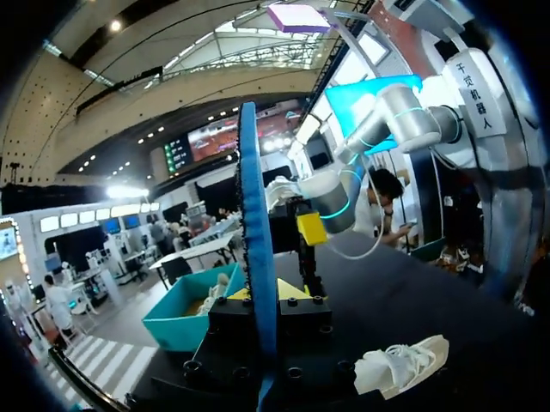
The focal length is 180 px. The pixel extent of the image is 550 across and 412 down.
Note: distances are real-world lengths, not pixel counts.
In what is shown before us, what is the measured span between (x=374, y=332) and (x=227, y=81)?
6.082 m

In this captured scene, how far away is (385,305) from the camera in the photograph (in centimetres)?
37.3

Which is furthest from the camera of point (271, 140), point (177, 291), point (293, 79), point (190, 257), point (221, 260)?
point (271, 140)

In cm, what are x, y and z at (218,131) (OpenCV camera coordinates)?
(-205.8, -297.0, 621.2)

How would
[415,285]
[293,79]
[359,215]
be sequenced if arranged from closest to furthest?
[415,285] → [359,215] → [293,79]

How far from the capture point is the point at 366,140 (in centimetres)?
47.3

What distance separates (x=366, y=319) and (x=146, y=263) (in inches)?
245.60

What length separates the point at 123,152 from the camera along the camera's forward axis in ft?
15.452

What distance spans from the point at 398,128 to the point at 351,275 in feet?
1.670

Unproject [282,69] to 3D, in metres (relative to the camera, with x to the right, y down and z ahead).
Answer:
(0.286, -4.438, 4.446)

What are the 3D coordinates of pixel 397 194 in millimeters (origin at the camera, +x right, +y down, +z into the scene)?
(831, -106, 1009)

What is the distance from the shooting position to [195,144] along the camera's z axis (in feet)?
20.182

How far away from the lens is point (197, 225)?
6039 mm

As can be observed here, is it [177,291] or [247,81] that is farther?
[247,81]

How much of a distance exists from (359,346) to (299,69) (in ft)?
21.053

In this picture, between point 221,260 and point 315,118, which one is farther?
point 315,118

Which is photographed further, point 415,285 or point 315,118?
point 315,118

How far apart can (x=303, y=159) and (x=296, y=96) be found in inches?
97.27

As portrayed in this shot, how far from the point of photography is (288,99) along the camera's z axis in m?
5.831

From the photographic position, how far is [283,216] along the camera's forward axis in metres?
0.291

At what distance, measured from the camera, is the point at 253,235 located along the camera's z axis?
62 millimetres

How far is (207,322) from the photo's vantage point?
0.384m

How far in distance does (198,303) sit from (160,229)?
610.4 centimetres
